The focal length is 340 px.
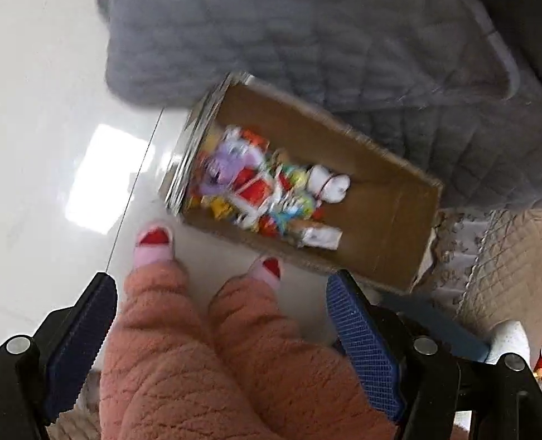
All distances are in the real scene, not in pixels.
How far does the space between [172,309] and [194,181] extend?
25.7 cm

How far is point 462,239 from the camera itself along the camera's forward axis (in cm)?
94.5

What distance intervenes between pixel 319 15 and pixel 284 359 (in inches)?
17.13

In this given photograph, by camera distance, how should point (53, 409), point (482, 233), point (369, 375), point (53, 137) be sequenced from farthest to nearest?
point (482, 233), point (53, 137), point (369, 375), point (53, 409)

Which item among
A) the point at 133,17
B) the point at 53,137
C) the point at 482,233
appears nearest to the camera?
the point at 133,17

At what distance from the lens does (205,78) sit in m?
0.46

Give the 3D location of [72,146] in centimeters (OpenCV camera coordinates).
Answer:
(-42.2, -15.4, 63.2)

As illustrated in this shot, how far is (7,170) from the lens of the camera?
0.58 metres

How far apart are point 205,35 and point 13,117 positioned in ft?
1.79

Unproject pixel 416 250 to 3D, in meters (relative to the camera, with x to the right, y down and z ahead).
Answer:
(0.244, 0.053, 0.538)

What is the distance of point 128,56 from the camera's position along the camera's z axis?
0.41m

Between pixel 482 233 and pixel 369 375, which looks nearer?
pixel 369 375

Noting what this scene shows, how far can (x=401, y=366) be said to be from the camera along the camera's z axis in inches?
2.95

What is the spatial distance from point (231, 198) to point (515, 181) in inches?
20.95

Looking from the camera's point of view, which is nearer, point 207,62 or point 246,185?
point 207,62

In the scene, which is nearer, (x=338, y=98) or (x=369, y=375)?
(x=369, y=375)

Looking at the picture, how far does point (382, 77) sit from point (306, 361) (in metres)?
0.38

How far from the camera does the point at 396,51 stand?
0.882 ft

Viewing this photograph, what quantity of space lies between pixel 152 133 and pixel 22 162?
30.7cm

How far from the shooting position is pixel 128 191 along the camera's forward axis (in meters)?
0.69

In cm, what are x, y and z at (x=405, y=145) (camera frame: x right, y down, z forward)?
(20.9, -11.0, 49.3)

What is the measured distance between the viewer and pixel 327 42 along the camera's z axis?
295mm

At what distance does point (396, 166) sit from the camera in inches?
19.94
